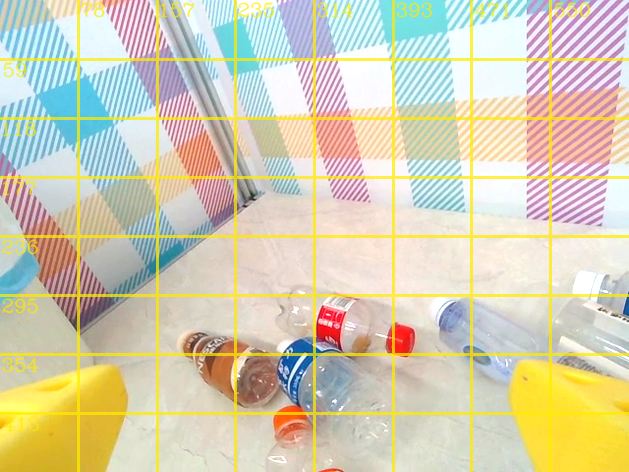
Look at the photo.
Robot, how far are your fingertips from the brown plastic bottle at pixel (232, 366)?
Approx. 31 centimetres.
